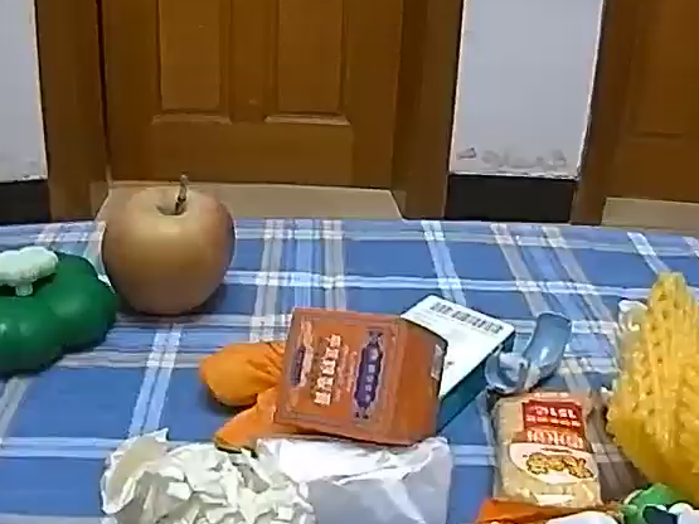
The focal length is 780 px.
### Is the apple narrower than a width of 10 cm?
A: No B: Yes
B

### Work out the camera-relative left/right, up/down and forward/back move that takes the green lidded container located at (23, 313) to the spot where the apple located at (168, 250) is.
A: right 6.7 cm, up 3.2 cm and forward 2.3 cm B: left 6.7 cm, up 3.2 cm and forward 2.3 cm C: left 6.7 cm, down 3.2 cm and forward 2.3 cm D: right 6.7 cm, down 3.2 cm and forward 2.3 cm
A

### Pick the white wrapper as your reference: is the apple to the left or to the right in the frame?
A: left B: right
A

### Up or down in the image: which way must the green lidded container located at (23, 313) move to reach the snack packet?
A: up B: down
B

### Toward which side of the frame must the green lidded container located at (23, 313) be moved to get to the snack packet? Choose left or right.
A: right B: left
A

